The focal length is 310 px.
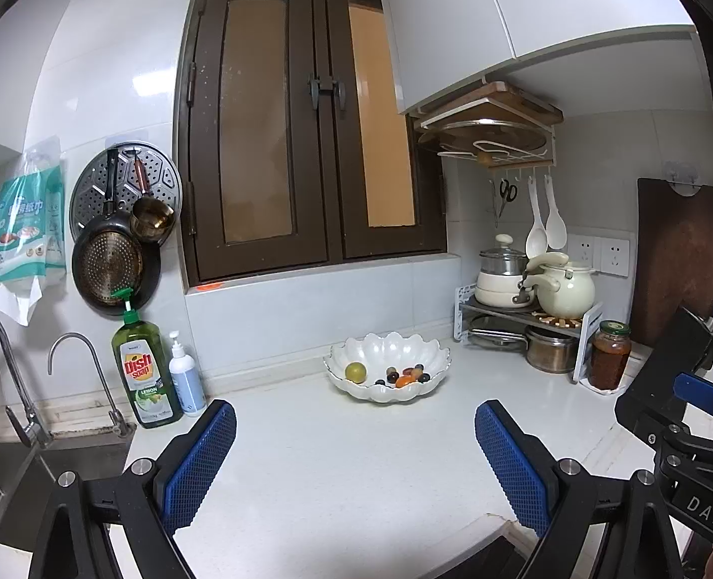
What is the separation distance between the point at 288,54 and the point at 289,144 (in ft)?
0.956

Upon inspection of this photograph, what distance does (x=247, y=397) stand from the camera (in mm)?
651

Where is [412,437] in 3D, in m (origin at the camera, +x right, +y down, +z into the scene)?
(0.098, 0.256, 0.488)

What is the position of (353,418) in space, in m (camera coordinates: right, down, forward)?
(-0.005, 0.248, 0.561)

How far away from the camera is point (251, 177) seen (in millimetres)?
717

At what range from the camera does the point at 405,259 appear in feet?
2.915

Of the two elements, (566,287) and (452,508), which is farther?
(566,287)

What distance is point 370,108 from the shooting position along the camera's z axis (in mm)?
812

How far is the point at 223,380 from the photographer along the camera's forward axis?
66.9 cm

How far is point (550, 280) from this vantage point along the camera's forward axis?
1.913 ft

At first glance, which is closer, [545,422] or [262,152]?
[545,422]

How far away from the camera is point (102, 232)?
0.474 metres

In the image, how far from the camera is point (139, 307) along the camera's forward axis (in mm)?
563

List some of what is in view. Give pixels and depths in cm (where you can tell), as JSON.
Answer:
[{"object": "window", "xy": [309, 126]}, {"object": "counter", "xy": [339, 457], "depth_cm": 44.8}]

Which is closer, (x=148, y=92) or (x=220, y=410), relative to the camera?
(x=220, y=410)

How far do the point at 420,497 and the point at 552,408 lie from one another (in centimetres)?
35.1

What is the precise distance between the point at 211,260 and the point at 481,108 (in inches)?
27.90

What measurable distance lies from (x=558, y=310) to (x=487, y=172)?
467 mm
